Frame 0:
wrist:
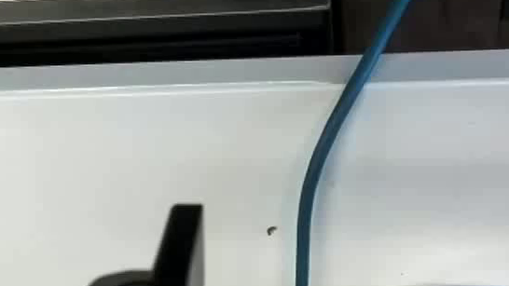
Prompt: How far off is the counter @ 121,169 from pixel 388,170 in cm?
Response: 16.5

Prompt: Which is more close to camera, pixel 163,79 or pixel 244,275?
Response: pixel 163,79

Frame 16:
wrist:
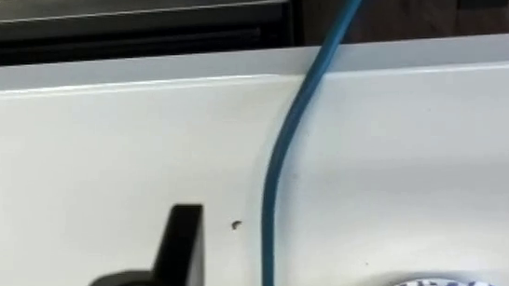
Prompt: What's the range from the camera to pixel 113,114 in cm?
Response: 40.4

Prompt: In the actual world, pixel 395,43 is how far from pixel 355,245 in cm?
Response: 13.7

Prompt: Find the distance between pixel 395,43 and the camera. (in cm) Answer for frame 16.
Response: 40.2

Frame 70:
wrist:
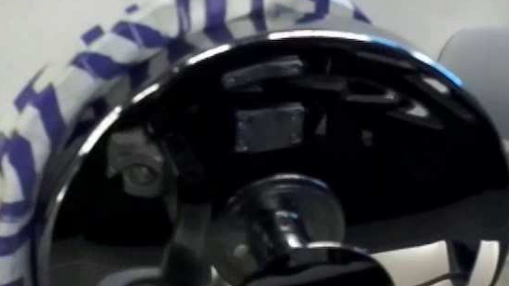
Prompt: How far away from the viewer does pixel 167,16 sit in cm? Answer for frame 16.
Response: 42.9

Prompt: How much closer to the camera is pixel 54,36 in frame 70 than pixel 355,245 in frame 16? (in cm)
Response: 27.1

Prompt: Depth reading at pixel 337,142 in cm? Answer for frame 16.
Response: 40.9

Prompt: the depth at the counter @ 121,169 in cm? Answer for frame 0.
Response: 42.9

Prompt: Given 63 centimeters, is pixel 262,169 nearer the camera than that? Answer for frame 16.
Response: Yes

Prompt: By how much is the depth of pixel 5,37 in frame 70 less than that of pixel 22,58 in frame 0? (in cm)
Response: 28.8

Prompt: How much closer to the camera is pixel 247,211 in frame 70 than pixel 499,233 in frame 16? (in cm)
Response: 27.7

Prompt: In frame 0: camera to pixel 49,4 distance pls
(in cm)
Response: 46.4

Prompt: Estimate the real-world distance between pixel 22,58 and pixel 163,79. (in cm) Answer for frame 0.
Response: 12.0

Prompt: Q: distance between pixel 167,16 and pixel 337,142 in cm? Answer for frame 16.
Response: 13.2

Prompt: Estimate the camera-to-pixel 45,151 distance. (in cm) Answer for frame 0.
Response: 42.7

